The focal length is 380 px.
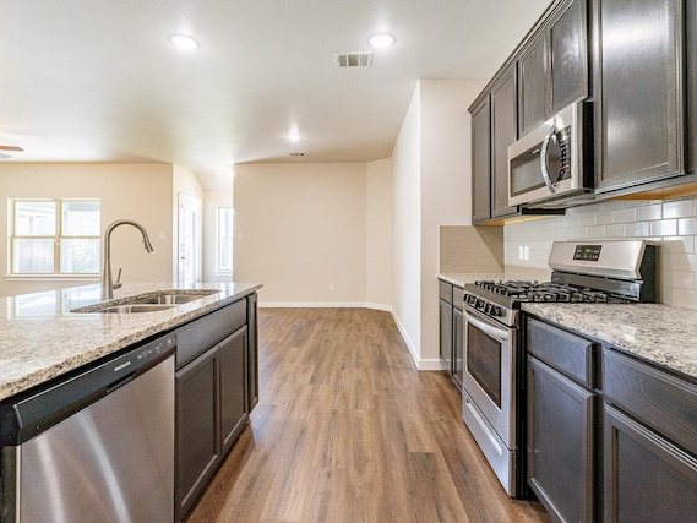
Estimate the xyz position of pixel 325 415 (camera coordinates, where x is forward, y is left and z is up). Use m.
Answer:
(2.51, 0.15, -1.03)

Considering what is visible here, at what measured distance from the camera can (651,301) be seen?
160 cm

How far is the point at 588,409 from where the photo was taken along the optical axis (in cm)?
117

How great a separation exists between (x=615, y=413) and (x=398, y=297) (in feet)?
14.0

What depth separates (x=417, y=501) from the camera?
1.65 meters

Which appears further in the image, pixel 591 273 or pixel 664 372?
pixel 591 273

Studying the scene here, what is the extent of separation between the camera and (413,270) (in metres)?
3.87

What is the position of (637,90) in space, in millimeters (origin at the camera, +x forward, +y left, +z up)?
(1385, -1085, 643)

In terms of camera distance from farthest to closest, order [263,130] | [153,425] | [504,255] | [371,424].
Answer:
[263,130] → [504,255] → [371,424] → [153,425]

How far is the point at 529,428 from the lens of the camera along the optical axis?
160 centimetres

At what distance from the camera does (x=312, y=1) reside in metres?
2.41

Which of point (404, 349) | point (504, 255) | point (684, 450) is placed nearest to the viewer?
point (684, 450)

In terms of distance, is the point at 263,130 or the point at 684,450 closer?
the point at 684,450

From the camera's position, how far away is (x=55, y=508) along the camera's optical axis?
32.6 inches

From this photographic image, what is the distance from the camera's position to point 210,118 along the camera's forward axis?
15.3 feet

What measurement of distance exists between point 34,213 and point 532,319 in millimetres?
8824

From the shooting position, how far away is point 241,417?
87.5 inches

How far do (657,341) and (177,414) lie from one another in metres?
1.55

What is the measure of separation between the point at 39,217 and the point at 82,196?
0.94 meters

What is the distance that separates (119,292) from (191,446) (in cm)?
107

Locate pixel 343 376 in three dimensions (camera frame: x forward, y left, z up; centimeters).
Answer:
(325, 4, -99)

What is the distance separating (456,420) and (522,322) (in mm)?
1087

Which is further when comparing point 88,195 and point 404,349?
point 88,195
